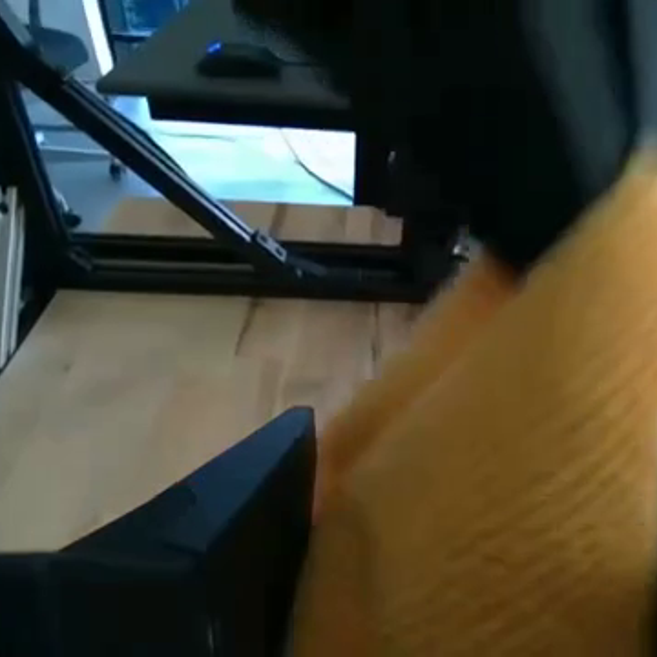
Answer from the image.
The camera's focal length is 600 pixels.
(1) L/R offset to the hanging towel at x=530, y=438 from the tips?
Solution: Right by 0.2 inches.
